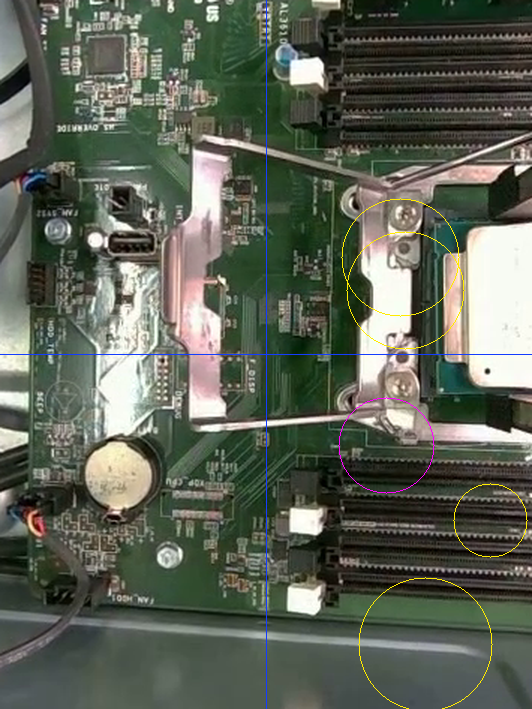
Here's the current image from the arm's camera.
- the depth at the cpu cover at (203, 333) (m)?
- The camera is 0.124 m from the cpu cover at (203, 333).
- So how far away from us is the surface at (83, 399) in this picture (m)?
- Roughly 0.175 m from the viewpoint.
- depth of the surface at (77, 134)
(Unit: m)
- Roughly 0.174 m.
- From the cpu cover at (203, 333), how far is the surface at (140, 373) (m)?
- It comes to 0.056 m.
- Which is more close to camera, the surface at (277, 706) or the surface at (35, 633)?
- The surface at (277, 706), by the look of it.
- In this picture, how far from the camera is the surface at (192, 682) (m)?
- The camera is 0.143 m from the surface at (192, 682).
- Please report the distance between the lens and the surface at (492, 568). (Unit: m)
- Maybe 0.163 m.
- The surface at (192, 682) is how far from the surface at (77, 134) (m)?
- roughly 0.153 m
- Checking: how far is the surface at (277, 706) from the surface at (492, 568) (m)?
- Estimated: 0.069 m.
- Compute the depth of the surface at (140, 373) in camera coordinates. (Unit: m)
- Its depth is about 0.174 m.
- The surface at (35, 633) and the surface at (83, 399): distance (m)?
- They're about 0.066 m apart.
